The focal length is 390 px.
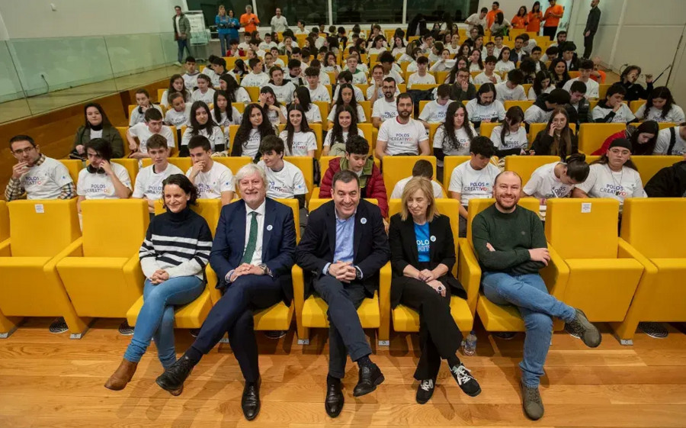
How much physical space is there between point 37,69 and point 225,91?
9.43 ft

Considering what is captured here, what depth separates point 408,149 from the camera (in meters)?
4.02

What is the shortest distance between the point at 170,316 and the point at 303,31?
427 inches

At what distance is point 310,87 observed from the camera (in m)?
5.50

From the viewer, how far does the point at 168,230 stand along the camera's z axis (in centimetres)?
238

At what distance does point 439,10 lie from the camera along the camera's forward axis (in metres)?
12.0

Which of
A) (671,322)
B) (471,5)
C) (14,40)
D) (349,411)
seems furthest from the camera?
(471,5)

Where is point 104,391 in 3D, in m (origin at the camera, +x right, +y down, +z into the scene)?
(-1.40, 1.04, 2.27)

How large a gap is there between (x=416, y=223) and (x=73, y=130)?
18.3ft

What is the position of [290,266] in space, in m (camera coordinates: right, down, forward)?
(-0.32, 0.32, 2.33)

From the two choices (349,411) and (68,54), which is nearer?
(349,411)

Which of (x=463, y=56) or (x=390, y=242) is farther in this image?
(x=463, y=56)

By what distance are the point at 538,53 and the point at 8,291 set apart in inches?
315

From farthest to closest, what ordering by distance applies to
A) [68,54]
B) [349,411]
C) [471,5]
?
[471,5], [68,54], [349,411]

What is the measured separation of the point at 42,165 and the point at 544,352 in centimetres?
393

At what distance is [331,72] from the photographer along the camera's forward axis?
701cm

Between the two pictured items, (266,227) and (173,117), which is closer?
(266,227)

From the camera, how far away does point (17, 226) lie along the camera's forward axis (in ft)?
8.98

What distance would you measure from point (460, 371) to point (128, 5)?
11.0 m

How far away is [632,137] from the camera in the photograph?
143 inches

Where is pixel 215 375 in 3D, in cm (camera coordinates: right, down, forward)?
(-78, 98, 235)

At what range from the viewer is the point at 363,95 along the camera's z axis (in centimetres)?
575

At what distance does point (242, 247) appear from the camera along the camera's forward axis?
2.36 meters
